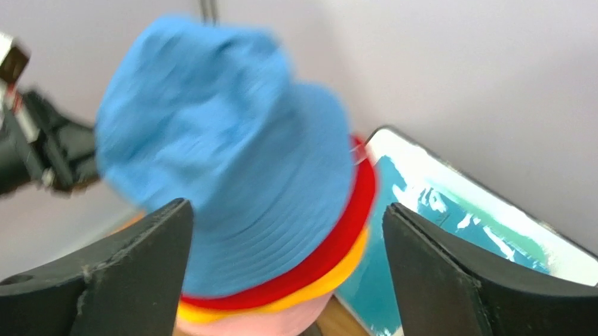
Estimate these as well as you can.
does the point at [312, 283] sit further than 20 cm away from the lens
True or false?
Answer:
true
